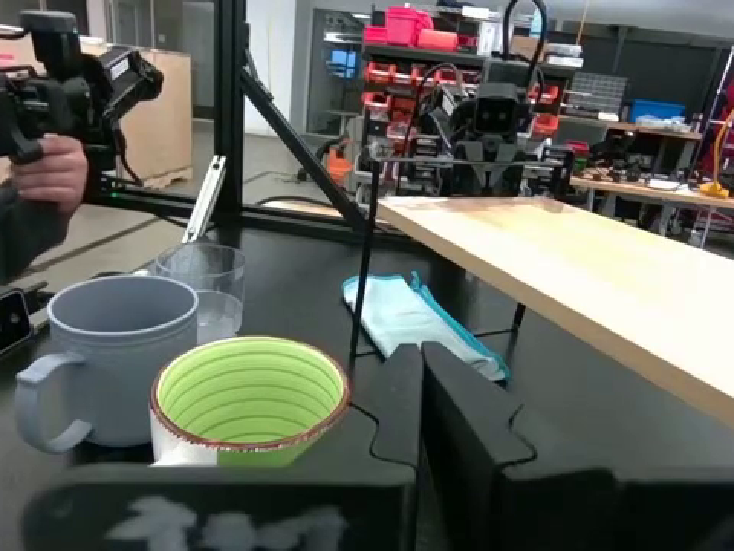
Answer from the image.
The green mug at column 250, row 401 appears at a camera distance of 26.8 cm.
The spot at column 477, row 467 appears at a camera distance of 6.5 cm.
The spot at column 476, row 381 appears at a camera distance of 8.3 cm.
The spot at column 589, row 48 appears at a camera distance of 373.1 cm.
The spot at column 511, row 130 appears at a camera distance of 55.7 cm.
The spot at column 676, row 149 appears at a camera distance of 343.9 cm.
